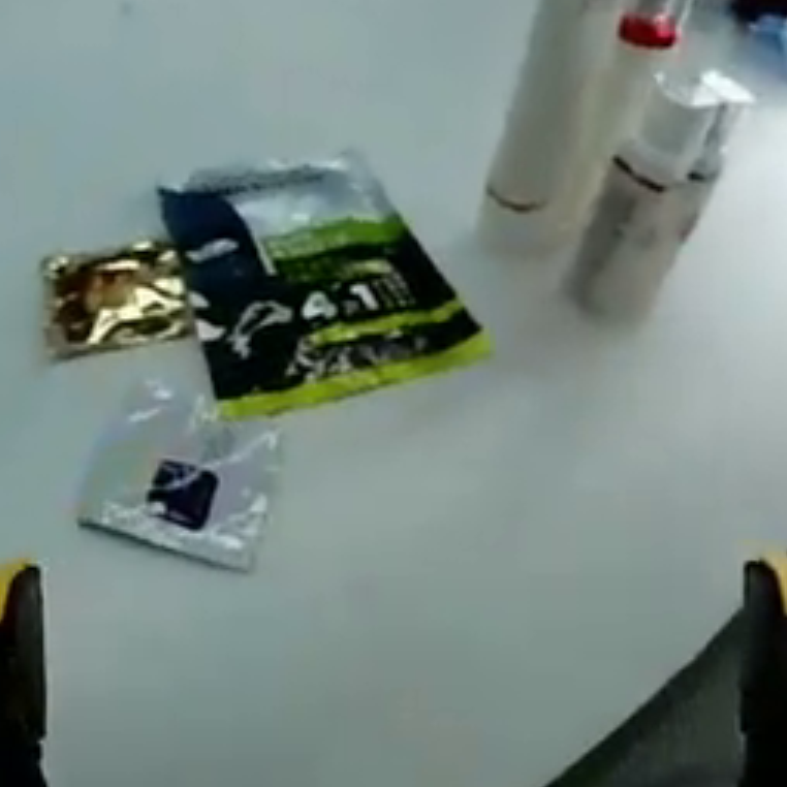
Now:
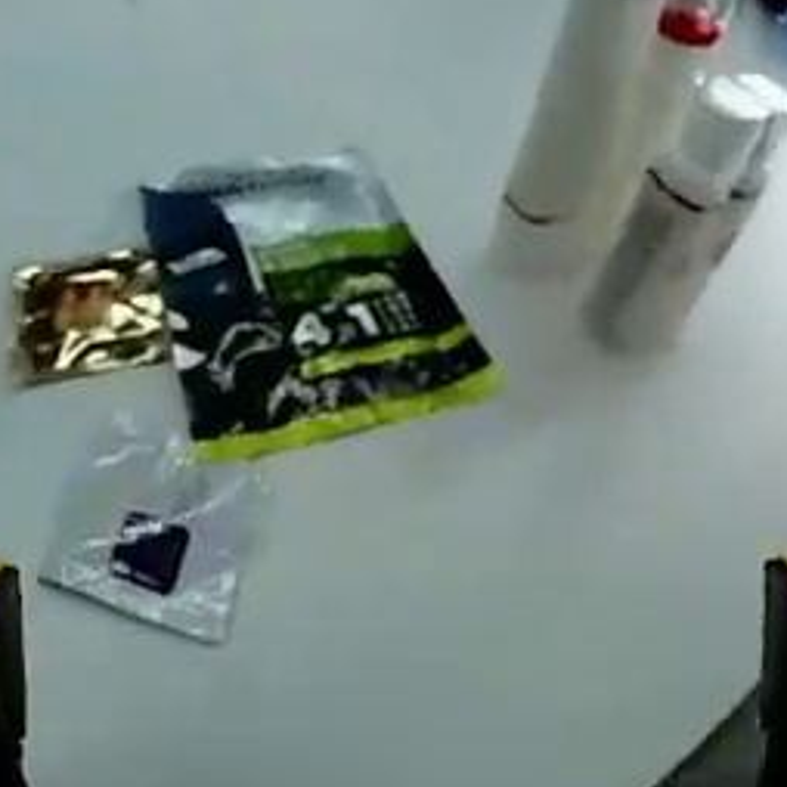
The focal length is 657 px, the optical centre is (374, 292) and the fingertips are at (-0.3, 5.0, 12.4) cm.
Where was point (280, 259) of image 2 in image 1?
[288, 247]
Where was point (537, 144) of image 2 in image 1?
[514, 141]
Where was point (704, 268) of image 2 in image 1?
[671, 242]
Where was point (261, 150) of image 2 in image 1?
[266, 154]
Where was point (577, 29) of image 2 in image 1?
[545, 39]
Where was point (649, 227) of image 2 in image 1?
[616, 208]
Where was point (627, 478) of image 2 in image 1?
[608, 427]
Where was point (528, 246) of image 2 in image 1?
[510, 230]
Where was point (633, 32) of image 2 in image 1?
[594, 37]
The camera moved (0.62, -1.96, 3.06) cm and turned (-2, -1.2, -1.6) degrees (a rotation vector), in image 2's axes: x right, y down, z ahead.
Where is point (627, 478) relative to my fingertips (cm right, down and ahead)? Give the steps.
Same point in image 1: (608, 427)
Lens distortion: too large to triangulate
Depth by eye ≈ 23.1 cm
Right of the camera ≈ 9.7 cm
Down from the camera ≈ 7.1 cm
Offset = (right, down, depth) - fingertips = (9.7, 7.1, 23.1) - (-0.3, 5.0, 12.4) = (10.0, 2.1, 10.7) cm
If I closed now, would that point be between the fingertips? no
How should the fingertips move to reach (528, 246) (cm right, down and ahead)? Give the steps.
Same point in image 1: (510, 230)
Lens distortion: small
Without the rotation = (510, 230) rotated by (2, 1.2, 1.6) degrees = (527, 210)
Disparity in y = 210 - 246 = -36 px
Pixels from centre = 210 - 292 = -82 px
Depth = (focal length * move down - pixels from centre * move ahead) / disparity = (657 * (-1.96) - (-82) * 3.06) / (-36) = (-1287.72 - (-250.92)) / (-36) = -1036.8 / (-36) = 28.8 cm
Right of the camera = (x - centre x) * depth / focal length = (528 - 374) * 28.8 / 657 = 6.8 cm
Down from the camera = (y - centre y) * depth / focal length = (246 - 292) * 28.8 / 657 = -2.0 cm
Offset = (right, down, depth) - fingertips = (6.8, -2.0, 28.8) - (-0.3, 5.0, 12.4) = (7.1, -7.0, 16.4) cm
If I closed now, would that point be between the fingertips? no
